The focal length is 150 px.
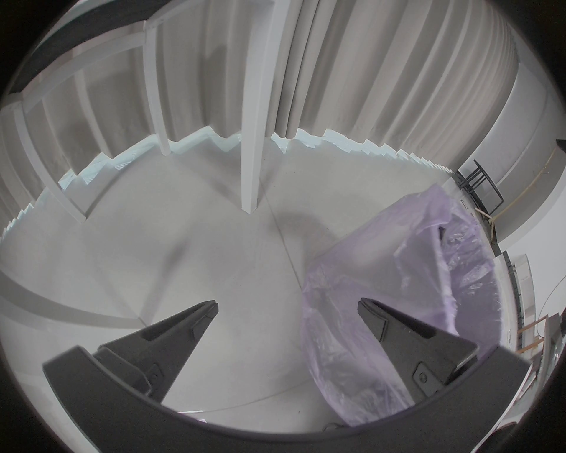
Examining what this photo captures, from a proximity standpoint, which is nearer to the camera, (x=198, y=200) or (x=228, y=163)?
(x=198, y=200)

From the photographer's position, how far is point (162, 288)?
223 millimetres

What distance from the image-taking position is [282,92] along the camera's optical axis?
0.38 metres

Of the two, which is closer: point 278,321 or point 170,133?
point 278,321

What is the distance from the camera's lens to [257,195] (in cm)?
31.7

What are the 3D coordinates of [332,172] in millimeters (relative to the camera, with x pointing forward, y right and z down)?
(514, 176, -196)

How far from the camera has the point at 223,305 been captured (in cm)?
23.8

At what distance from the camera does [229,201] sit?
353 millimetres

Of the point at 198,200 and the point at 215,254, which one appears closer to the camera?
the point at 215,254

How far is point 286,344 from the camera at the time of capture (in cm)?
22.4

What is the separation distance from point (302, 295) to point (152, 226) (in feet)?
1.16

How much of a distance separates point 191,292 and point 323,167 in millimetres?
538

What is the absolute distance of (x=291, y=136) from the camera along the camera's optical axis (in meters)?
0.52

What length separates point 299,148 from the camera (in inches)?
21.95

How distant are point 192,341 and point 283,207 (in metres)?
0.34

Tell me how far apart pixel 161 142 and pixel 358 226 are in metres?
0.65

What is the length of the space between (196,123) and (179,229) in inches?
16.07

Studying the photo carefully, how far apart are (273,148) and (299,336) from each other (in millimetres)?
564

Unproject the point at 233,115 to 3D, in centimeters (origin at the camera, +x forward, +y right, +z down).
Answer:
(42.2, -16.5, -37.2)

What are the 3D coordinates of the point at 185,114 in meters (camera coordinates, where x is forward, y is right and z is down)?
(0.374, -0.318, -0.368)

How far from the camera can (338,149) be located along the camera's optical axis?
0.64 meters

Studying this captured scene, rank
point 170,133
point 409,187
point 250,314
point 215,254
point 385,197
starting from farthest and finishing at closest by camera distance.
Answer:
point 409,187
point 385,197
point 170,133
point 215,254
point 250,314

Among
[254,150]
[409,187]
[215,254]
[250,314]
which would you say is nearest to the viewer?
[254,150]
